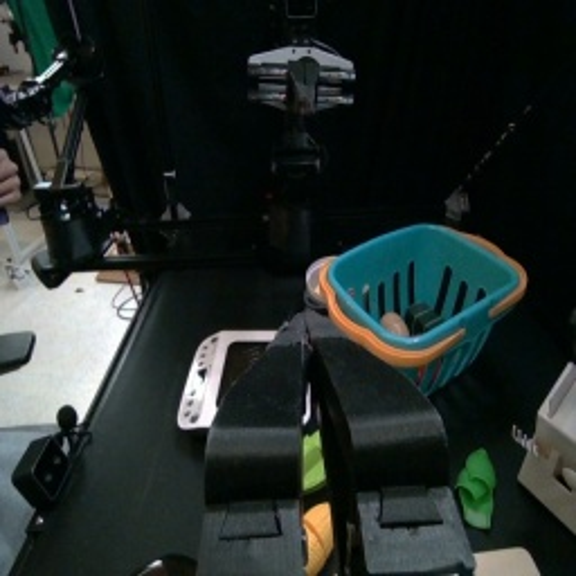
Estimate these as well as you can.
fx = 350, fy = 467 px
checking depth order, point (138, 329) or point (552, 415) nearer the camera?
=> point (552, 415)
Which one's further back, point (356, 19) or point (424, 538)?
=> point (356, 19)
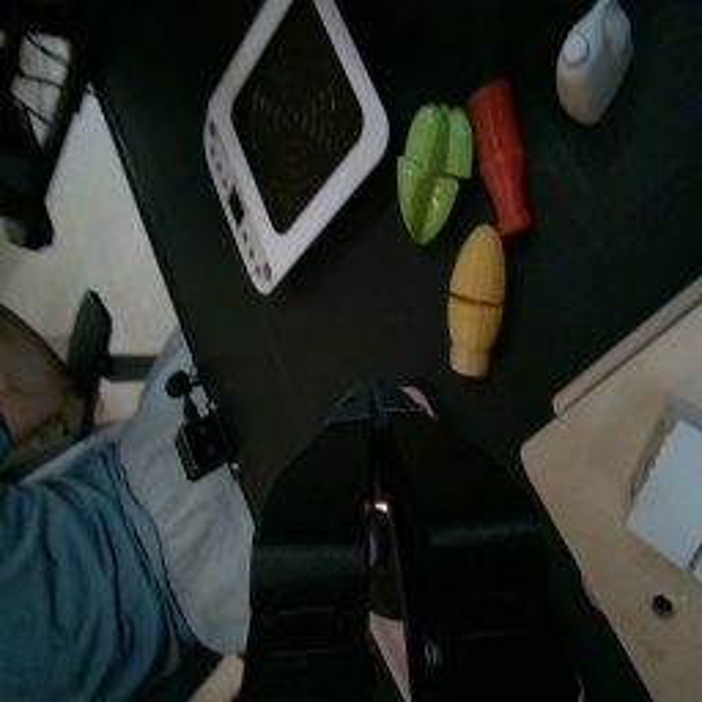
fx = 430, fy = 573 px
checking depth order, point (116, 190) or point (610, 423) nearer the camera?
=> point (610, 423)
Which one's further back, point (250, 149) or point (174, 604)?
=> point (174, 604)
